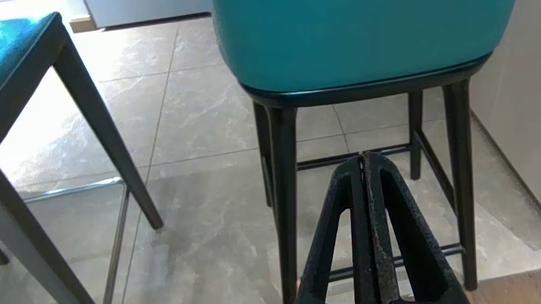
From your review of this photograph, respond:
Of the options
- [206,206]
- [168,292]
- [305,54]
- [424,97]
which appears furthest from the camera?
[424,97]

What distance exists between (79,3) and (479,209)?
1.962 m

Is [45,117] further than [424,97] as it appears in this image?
Yes

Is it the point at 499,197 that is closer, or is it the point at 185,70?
the point at 499,197

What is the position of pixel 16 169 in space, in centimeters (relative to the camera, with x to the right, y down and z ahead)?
(-76.3, 5.7, 145.7)

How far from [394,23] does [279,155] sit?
0.255m

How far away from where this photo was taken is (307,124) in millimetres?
1418

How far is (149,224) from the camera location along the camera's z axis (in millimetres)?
1176

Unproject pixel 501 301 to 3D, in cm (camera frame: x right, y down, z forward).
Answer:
(46.7, 30.1, 83.0)

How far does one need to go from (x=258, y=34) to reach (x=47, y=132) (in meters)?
1.307

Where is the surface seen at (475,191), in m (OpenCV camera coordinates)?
(0.513, 0.097, 1.055)

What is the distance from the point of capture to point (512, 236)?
0.935 m

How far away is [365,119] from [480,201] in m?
0.465

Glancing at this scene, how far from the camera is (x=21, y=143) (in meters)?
1.563

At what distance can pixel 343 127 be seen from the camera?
136.3 centimetres

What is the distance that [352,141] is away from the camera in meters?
1.310

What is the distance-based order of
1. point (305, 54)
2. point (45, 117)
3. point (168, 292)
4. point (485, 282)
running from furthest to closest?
point (45, 117) > point (168, 292) > point (485, 282) > point (305, 54)

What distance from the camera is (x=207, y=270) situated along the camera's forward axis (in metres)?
1.028

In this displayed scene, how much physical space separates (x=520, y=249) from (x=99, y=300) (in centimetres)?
93.9

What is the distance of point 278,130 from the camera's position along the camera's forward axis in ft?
2.093

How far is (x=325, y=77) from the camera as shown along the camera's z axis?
1.759 feet

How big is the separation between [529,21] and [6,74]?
0.900 m

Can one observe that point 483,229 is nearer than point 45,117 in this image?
Yes
